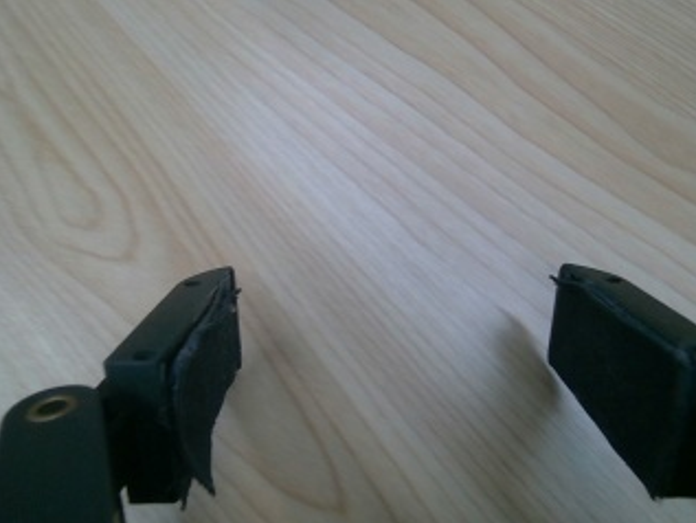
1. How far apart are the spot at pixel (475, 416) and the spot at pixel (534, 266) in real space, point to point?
It's about 4.0 centimetres.
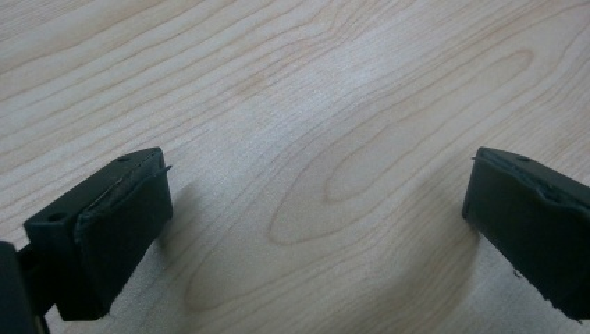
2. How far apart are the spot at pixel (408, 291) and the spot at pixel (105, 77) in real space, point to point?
It's about 13.2 centimetres.
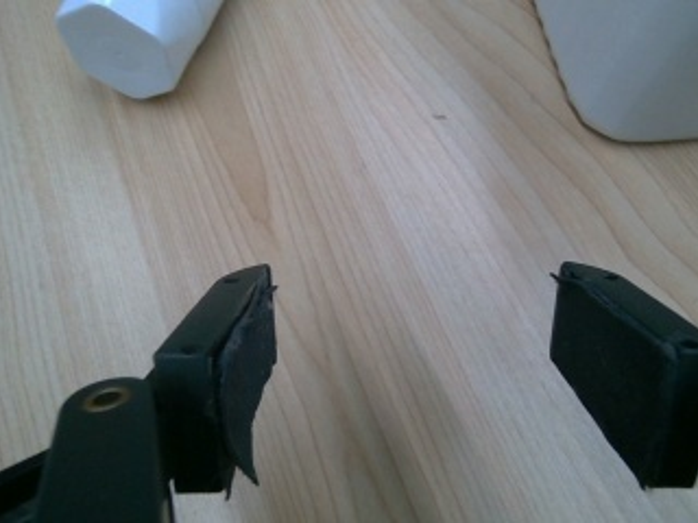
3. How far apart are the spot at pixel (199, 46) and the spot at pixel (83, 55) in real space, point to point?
It's about 4.5 centimetres.
